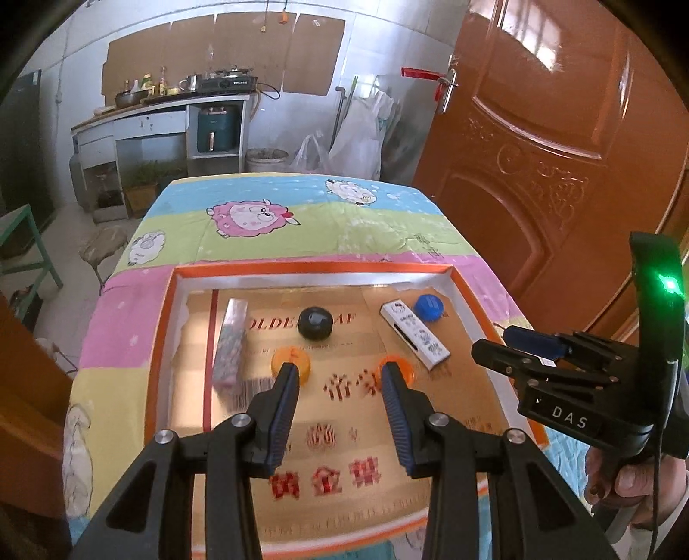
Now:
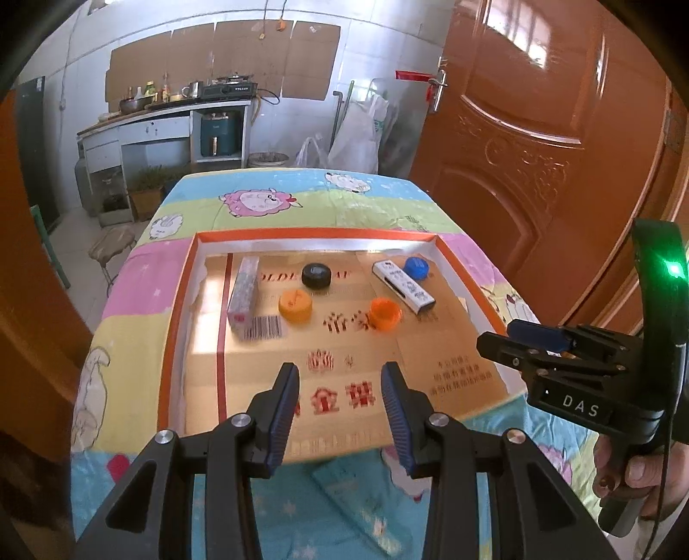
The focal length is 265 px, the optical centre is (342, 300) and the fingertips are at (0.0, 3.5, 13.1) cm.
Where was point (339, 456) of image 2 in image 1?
[341, 546]
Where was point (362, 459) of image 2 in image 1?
[366, 548]
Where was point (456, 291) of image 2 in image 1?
[471, 334]
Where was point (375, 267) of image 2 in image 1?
[384, 310]
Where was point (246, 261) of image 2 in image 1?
[233, 306]
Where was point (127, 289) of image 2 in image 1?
[102, 333]
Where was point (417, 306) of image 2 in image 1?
[431, 363]
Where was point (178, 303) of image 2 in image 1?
[156, 356]
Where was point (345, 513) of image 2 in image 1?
out of view
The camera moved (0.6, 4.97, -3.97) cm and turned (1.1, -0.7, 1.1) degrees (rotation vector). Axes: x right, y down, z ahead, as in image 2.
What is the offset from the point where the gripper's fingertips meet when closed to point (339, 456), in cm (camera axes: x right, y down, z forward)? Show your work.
In image 1: (341, 546)
Lens distortion: too large to triangulate
Estimated depth: about 15.6 cm
Right of the camera: about -0.2 cm
Down from the camera: about 10.4 cm
Offset = (right, down, depth) - fingertips = (-0.2, 10.4, 15.6) - (0.0, 3.5, 13.1) = (-0.2, 6.9, 2.5) cm
Between the fingers? no
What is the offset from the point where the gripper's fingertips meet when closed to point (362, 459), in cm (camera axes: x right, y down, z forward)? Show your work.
In image 1: (366, 548)
Lens distortion: too large to triangulate
Estimated depth: about 15.7 cm
Right of the camera: about 1.4 cm
Down from the camera: about 10.8 cm
Offset = (right, down, depth) - fingertips = (1.4, 10.8, 15.7) - (0.0, 3.5, 13.1) = (1.4, 7.3, 2.6) cm
Between the fingers? no
